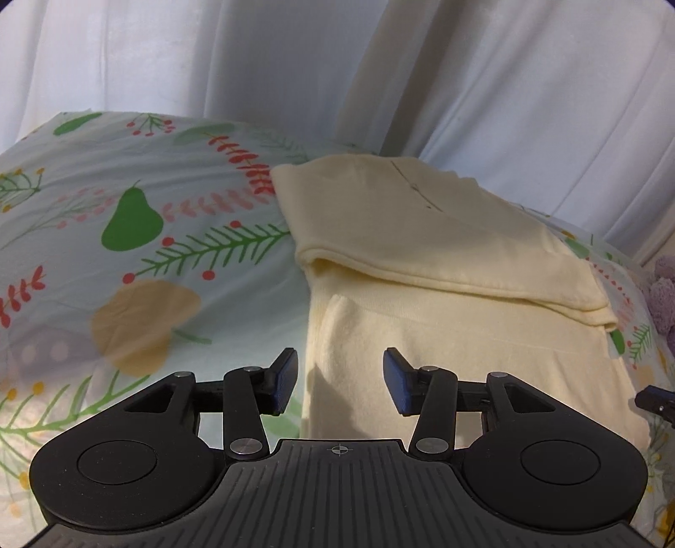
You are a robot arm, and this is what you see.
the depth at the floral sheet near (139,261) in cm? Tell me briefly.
Roughly 20.5 cm.
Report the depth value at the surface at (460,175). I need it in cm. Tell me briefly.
Maybe 49.6 cm.
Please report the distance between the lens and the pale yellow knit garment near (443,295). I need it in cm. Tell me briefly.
26.2 cm or so.
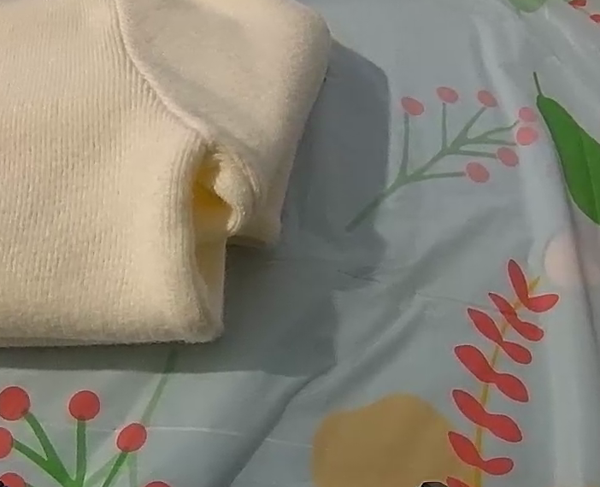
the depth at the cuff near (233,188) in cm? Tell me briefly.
Roughly 19.5 cm.
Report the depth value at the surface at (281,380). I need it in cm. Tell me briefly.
Maybe 21.7 cm.
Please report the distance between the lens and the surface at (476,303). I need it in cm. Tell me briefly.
25.0 cm or so.
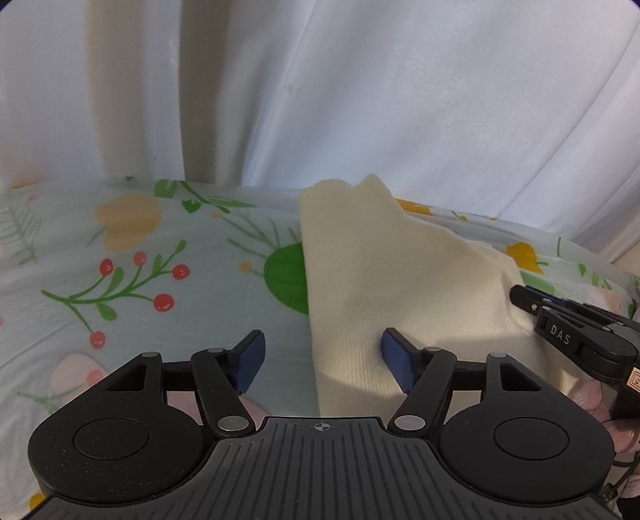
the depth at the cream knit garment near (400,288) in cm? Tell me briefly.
Roughly 17.3 cm.
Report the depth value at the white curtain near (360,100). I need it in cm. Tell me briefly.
Maybe 22.2 cm.
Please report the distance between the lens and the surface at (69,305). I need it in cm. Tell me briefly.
14.7 cm or so.
